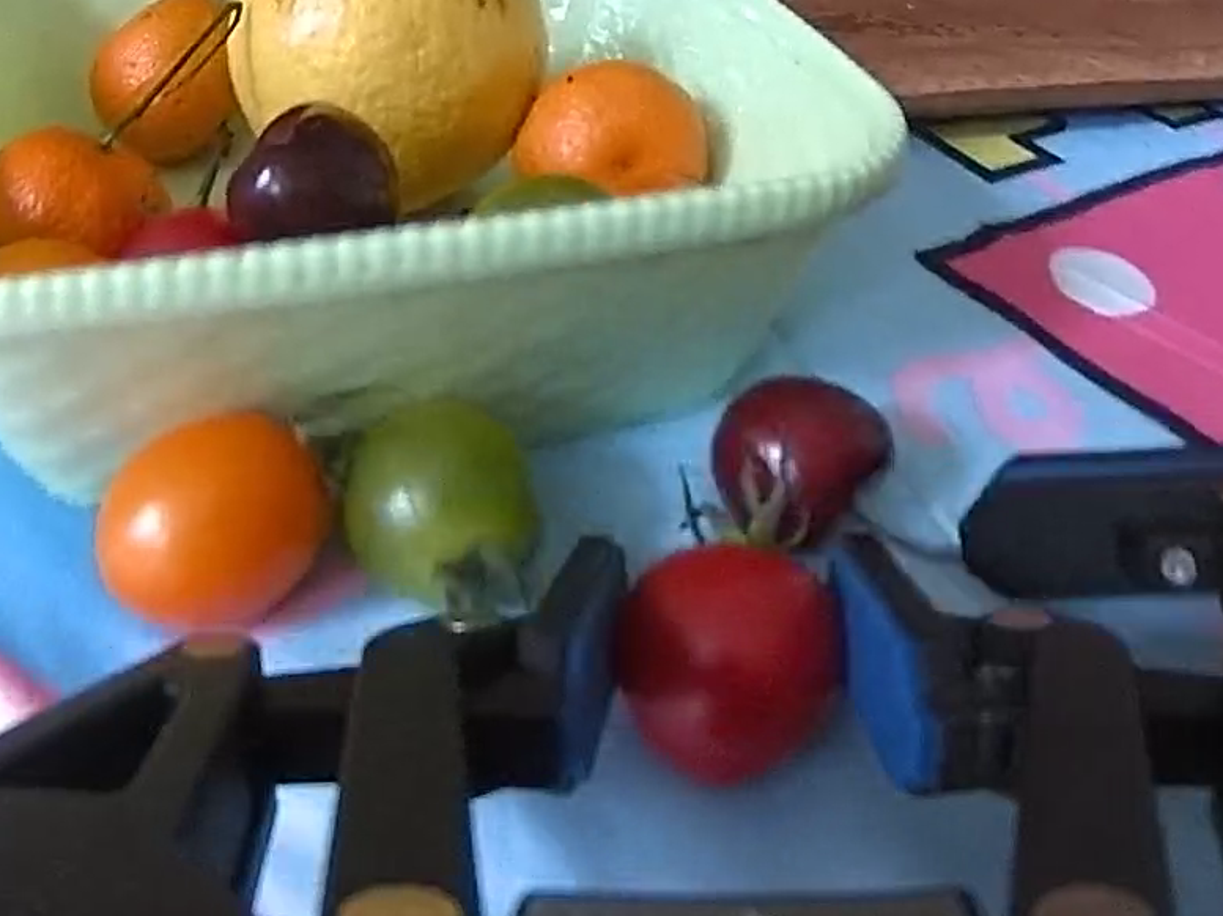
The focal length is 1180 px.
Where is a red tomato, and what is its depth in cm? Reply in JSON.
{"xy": [729, 638], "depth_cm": 13.7}
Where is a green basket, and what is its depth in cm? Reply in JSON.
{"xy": [606, 310], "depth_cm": 16.5}
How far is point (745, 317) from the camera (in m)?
0.185
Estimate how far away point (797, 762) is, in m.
0.147
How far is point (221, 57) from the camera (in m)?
0.233
